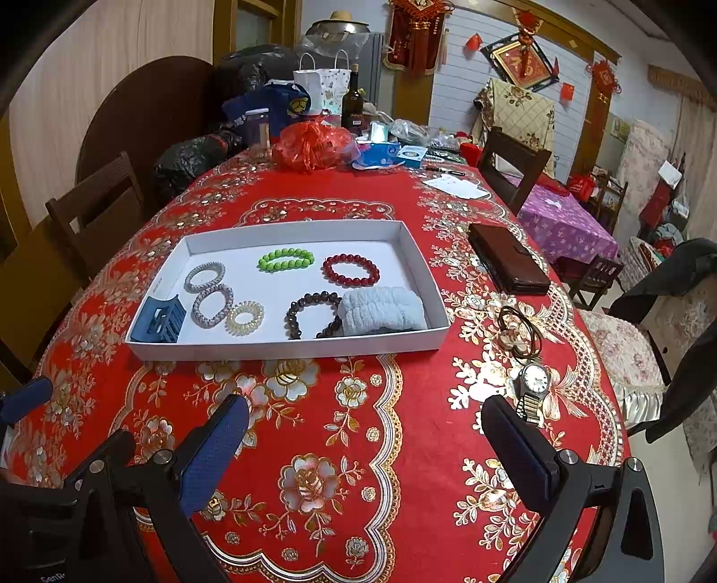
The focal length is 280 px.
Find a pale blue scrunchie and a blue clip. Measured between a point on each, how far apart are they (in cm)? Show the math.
Pale blue scrunchie: at (374, 308), depth ≈ 24.1 cm
Blue clip: at (160, 318), depth ≈ 25.4 cm
Difference across the image ≈ 23.9 cm
Depth difference = 25.4 − 24.1 = 1.3 cm
Straight-line distance = √(difference across the image² + depth difference²) = √(23.9² + 1.3²) = 23.9 cm
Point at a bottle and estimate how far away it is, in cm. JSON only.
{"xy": [352, 104], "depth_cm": 74.9}
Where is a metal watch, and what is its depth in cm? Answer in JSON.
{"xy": [533, 379], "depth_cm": 23.4}
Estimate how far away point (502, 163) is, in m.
2.066
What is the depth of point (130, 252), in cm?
38.9
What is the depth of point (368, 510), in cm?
16.9
